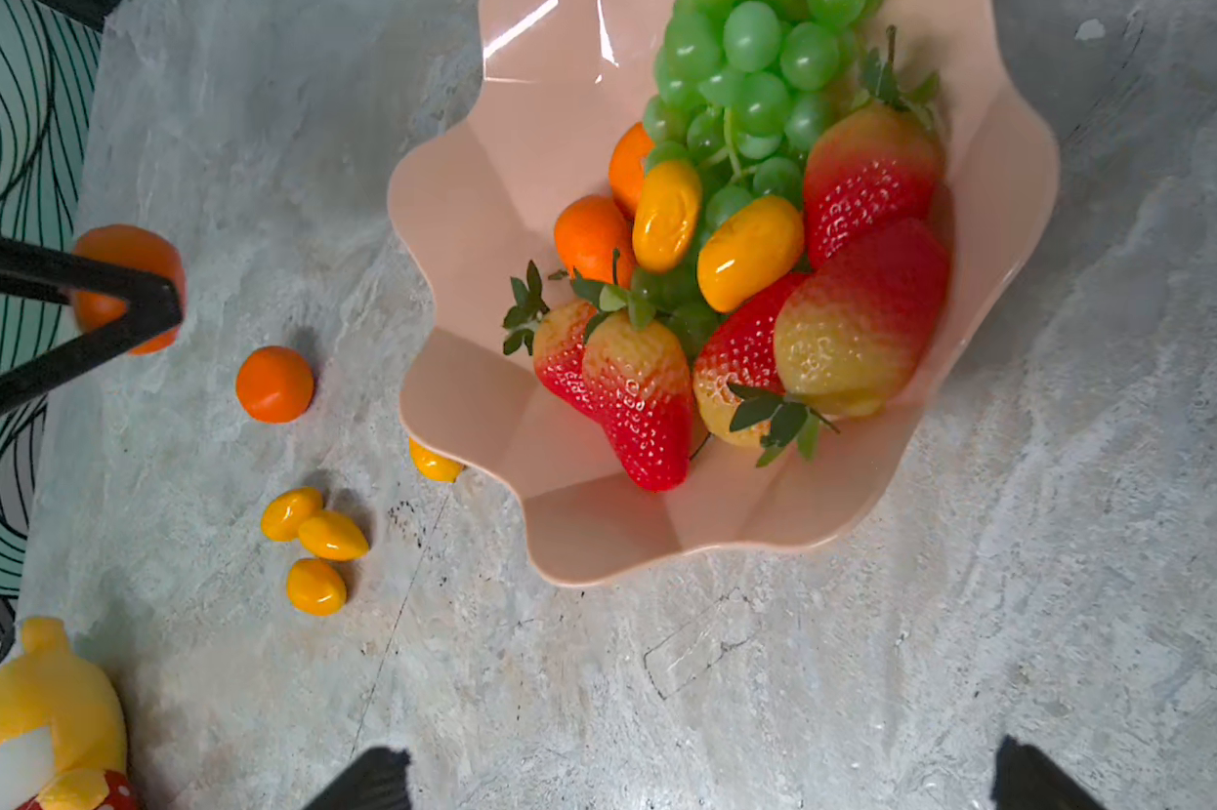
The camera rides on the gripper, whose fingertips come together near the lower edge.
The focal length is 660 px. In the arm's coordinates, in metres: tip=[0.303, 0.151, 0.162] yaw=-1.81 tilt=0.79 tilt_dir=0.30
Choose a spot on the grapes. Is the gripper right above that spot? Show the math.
Grapes: at (753, 44)
Where the gripper would land: (893, 640)
Gap right in the picture ≈ -0.017 m
Gap up in the picture ≈ 0.170 m
Picture right, in the arm's axes = (cos(yaw), sin(yaw)) = (cos(-1.81), sin(-1.81)) = (-0.237, -0.972)
Picture up, in the arm's axes = (-sin(yaw), cos(yaw)) = (0.972, -0.237)
Move = gap right × picture right + gap up × picture up = -0.017 × (-0.237, -0.972) + 0.170 × (0.972, -0.237) = (0.169, -0.024) m
Target = tip + move = (0.303, 0.151) + (0.169, -0.024) = (0.472, 0.127) m
Length of the move = √(0.169² + (-0.024)²) = 0.171 m
Lined up (within 0.02 m)? 0.171 ≥ 0.02, so no
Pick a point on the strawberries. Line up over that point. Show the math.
Strawberries: at (644, 410)
Where the gripper would land: (893, 640)
Gap right in the picture ≈ -0.065 m
Gap up in the picture ≈ 0.073 m
Picture right, in the arm's axes = (cos(yaw), sin(yaw)) = (cos(-1.81), sin(-1.81)) = (-0.237, -0.972)
Picture up, in the arm's axes = (-sin(yaw), cos(yaw)) = (0.972, -0.237)
Move = gap right × picture right + gap up × picture up = -0.065 × (-0.237, -0.972) + 0.073 × (0.972, -0.237) = (0.086, 0.046) m
Target = tip + move = (0.303, 0.151) + (0.086, 0.046) = (0.389, 0.197) m
Length of the move = √(0.086² + 0.046²) = 0.098 m
Lined up before moving (within 0.02 m)? 0.098 ≥ 0.02, so no
